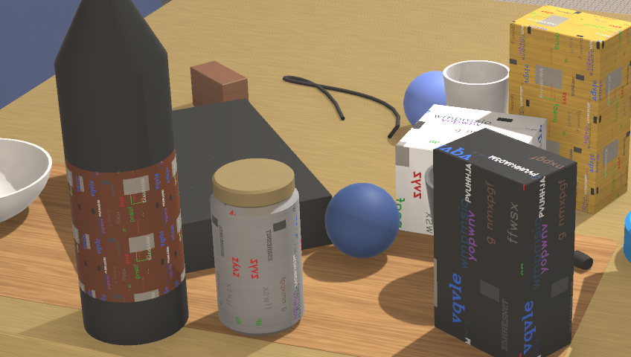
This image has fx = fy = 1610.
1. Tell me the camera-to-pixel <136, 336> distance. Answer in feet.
4.3 ft
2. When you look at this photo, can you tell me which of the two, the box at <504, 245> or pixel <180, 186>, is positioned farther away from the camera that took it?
Pixel <180, 186>
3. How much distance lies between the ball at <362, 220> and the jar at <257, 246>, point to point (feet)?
0.5 ft
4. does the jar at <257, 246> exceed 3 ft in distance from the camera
Yep
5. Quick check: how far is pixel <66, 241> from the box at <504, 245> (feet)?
1.5 ft
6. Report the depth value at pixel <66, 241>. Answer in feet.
4.9 ft
